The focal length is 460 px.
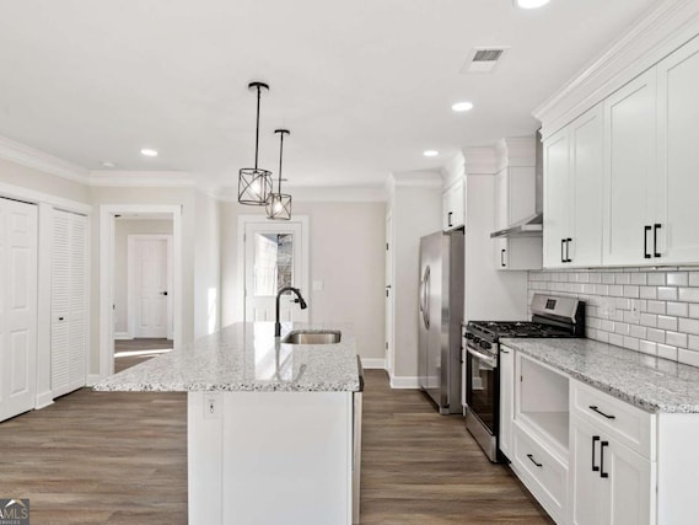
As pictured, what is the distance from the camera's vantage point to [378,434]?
3773mm

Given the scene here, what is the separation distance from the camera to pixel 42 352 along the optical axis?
4.49 meters

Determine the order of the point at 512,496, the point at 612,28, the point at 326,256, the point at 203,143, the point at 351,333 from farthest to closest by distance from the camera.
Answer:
the point at 326,256 > the point at 203,143 > the point at 351,333 > the point at 512,496 > the point at 612,28

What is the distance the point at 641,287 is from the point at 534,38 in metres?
1.47

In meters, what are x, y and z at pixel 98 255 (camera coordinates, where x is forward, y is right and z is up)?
(5.28, -2.91, 0.09)

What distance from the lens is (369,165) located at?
4.93 metres

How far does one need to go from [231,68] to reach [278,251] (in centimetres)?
410

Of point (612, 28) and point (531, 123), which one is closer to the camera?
point (612, 28)

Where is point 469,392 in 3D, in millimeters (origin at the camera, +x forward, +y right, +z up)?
(3748, 981, -1062)

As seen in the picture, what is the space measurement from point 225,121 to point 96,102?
0.86 metres

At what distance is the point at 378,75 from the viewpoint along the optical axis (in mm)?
2647

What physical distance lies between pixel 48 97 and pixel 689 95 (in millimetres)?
3538

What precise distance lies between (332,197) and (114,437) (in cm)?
395

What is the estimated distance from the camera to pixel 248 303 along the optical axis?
21.4 ft

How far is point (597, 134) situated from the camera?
2.54 metres

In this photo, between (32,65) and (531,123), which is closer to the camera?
(32,65)

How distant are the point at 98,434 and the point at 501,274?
3.74 metres

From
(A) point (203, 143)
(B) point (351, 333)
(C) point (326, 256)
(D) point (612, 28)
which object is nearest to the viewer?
(D) point (612, 28)

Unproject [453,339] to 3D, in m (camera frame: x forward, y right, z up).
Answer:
(4.29, 0.97, -0.72)

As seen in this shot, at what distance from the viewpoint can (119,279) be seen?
877 centimetres

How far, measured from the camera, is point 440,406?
433cm

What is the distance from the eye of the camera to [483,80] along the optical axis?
274 centimetres

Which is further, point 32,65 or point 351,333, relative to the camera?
point 351,333
